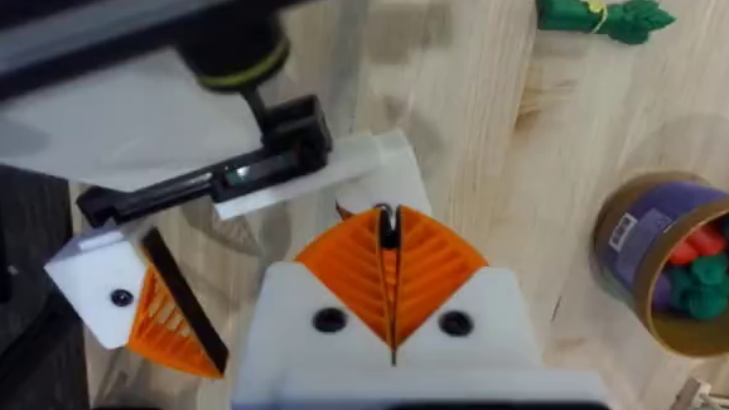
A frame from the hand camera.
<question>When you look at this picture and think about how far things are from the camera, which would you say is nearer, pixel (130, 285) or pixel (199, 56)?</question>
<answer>Pixel (199, 56)</answer>
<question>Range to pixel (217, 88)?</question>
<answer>Roughly 8.1 centimetres</answer>
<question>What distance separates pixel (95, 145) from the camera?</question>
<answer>Roughly 12.9 centimetres</answer>
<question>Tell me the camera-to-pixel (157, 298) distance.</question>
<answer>Roughly 23.4 centimetres</answer>
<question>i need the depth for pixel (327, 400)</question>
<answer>Roughly 9.8 centimetres</answer>
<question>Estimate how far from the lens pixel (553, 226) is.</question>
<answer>Roughly 42.8 centimetres</answer>
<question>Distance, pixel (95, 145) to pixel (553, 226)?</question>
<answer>Roughly 39.2 centimetres</answer>
